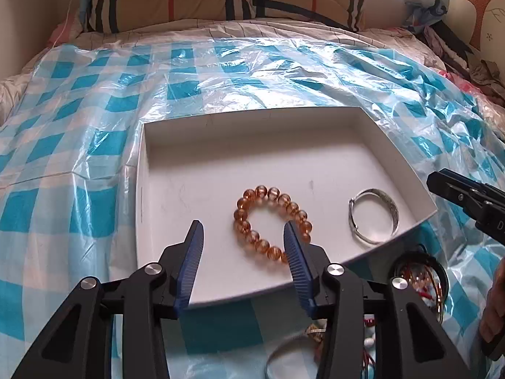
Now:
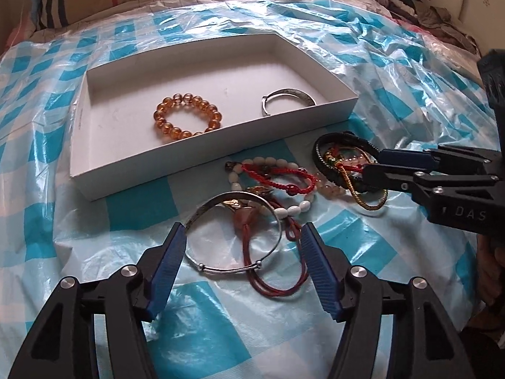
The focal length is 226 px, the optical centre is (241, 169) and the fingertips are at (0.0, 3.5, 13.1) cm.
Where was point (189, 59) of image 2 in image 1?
[268, 130]
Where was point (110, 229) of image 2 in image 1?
[187, 352]
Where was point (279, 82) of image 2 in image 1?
[363, 176]
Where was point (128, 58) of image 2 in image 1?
[197, 115]
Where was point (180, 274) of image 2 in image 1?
out of view
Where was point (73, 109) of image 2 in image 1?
[127, 174]
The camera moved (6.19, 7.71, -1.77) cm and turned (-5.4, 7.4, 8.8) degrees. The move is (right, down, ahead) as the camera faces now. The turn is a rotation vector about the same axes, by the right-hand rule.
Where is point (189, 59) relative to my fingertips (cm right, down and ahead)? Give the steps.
Same point in image 1: (268, 130)
Lens distortion: too large to triangulate
Depth ≈ 28.1 cm
Right of the camera ≈ -7.2 cm
Down from the camera ≈ -15.2 cm
Offset = (right, down, depth) − fingertips = (-7.2, -15.2, 28.1) − (0.0, 3.5, 13.1) = (-7.2, -18.7, 15.0) cm
Between the fingers? no
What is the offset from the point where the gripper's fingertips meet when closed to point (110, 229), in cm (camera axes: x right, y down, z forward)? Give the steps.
Same point in image 1: (187, 352)
Lens distortion: too large to triangulate
Depth ≈ 14.2 cm
Right of the camera ≈ -9.7 cm
Down from the camera ≈ 4.4 cm
Offset = (right, down, depth) − fingertips = (-9.7, 4.4, 14.2) − (0.0, 3.5, 13.1) = (-9.7, 0.9, 1.1) cm
Between the fingers? no
